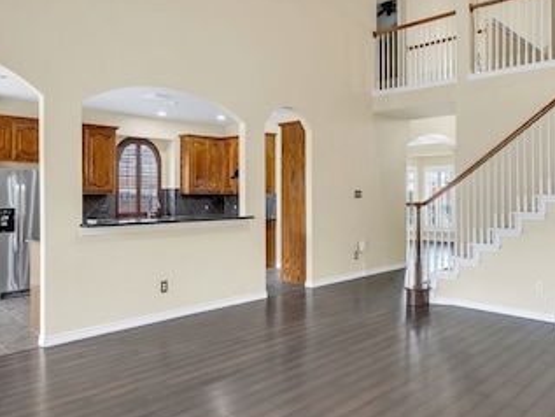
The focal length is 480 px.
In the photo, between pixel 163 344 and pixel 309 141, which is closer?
pixel 163 344

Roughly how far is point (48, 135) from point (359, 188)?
14.3ft

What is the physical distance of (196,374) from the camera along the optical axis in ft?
12.0

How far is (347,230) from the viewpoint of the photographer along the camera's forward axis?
717 cm

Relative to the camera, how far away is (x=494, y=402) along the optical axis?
2.93 meters

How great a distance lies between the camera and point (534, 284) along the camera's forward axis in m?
4.70

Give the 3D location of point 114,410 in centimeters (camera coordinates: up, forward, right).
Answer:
(-123, 312, -97)

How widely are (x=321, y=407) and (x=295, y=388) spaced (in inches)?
13.9

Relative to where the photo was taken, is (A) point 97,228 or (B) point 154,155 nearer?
(A) point 97,228

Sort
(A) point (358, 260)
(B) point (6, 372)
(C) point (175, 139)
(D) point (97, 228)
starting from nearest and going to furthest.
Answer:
(B) point (6, 372)
(D) point (97, 228)
(A) point (358, 260)
(C) point (175, 139)

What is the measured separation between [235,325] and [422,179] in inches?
386

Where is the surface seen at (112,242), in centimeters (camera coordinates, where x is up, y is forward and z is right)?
(-32, 484, -154)

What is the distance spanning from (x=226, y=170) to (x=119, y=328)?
502cm

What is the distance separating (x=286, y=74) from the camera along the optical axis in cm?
619

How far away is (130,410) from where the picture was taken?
3.11m

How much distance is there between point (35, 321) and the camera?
4962mm

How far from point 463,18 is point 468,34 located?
24cm

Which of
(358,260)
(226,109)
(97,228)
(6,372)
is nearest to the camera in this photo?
(6,372)

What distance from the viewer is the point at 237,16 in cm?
565

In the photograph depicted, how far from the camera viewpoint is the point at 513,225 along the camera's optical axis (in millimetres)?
4910

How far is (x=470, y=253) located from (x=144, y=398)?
3837 millimetres

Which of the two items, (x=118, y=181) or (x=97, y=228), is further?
(x=118, y=181)

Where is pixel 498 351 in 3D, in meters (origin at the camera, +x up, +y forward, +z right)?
(-1.19, 3.84, 1.85)
